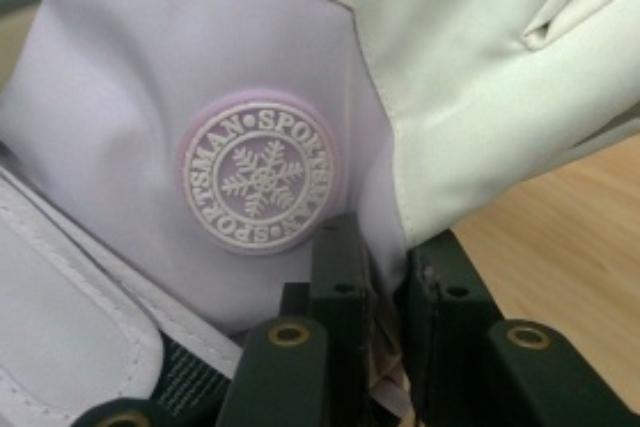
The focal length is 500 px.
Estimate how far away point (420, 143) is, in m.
0.09
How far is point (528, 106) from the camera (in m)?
0.09
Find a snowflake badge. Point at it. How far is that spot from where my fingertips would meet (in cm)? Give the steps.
Where the fingertips would meet: at (368, 265), depth ≈ 11.2 cm
Snowflake badge: at (258, 164), depth ≈ 8.7 cm
Forward = object depth - fingertip depth = 8.7 - 11.2 = -2.5 cm
Right of the fingertips ≈ -2.1 cm
Down from the fingertips ≈ -1.9 cm
Straight-line distance = √(forward² + right² + down²) = √((-2.5)² + (-2.1)² + (-1.9)²) = 3.8 cm
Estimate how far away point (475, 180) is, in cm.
8.9
